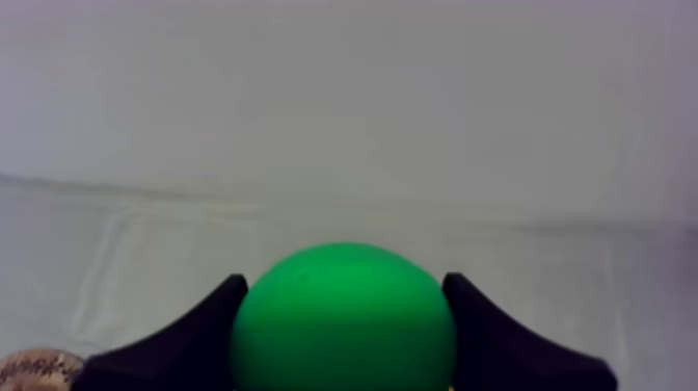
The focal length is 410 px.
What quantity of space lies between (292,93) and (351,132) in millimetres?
81

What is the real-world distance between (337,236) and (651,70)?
45.0 centimetres

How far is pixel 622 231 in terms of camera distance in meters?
0.54

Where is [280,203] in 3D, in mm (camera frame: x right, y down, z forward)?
(-103, 8, 514)

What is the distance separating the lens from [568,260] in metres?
0.51

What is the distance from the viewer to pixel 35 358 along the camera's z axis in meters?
0.34

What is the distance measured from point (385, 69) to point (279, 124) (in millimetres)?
133

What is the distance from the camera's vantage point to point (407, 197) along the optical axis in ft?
1.69

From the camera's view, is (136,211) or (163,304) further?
(136,211)

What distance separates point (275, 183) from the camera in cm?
50.0

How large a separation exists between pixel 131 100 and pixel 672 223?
2.736ft

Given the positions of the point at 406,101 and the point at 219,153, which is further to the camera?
the point at 219,153

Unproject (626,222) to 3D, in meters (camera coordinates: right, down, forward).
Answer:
(0.425, 0.040, 0.544)

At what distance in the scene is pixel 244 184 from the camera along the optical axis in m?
0.50

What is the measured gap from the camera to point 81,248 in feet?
1.46

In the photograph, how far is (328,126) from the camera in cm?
44.3

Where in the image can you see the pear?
(343,321)
